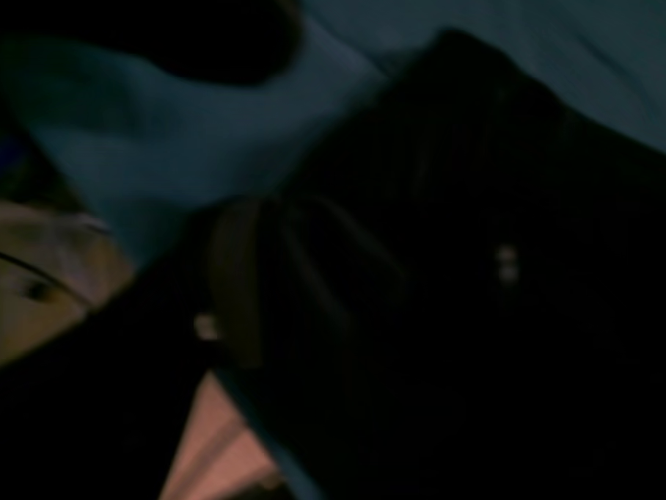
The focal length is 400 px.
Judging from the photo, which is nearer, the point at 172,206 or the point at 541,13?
the point at 541,13

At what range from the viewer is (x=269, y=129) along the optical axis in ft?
0.739

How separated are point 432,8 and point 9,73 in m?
0.308

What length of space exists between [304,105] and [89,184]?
0.154 metres

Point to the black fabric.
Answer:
(549, 276)

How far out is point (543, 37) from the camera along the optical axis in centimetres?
17.4

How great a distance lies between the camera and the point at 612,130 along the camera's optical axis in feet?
0.467

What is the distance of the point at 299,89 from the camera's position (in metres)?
0.221

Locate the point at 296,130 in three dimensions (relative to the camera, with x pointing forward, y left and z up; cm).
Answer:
(21.9, 1.9, 6.5)

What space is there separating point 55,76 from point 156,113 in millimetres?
99

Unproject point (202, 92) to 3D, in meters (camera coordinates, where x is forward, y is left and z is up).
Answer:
(0.244, 0.077, 0.093)

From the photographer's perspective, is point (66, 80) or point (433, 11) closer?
point (433, 11)

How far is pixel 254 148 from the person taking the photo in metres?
0.228

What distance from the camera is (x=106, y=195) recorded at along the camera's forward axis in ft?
0.859

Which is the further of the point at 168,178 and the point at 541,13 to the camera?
the point at 168,178

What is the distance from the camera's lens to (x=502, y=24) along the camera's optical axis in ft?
0.600

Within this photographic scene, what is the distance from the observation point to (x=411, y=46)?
0.201 meters

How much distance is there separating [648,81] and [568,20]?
0.143 feet
